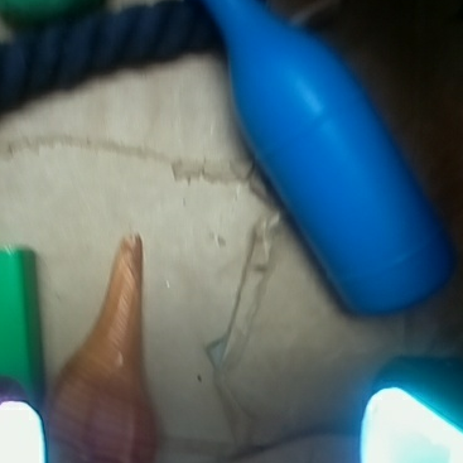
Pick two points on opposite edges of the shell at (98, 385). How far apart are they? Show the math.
Physical size ~ 2.8 cm
Edge pixels: (53, 389), (146, 381)
Size in the image = sqrt((146 - 53)**2 + (389 - 381)**2) = 93 px
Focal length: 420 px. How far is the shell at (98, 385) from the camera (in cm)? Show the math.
Depth = focal length * physical size / size in the image = 420 * 2.8 / 93 = 12.6 cm
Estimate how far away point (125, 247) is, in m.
0.131
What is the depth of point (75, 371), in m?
0.122
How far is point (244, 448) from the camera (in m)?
0.133
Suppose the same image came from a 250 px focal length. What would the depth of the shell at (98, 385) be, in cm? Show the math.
Depth = focal length * physical size / size in the image = 250 * 2.8 / 93 = 7.5 cm
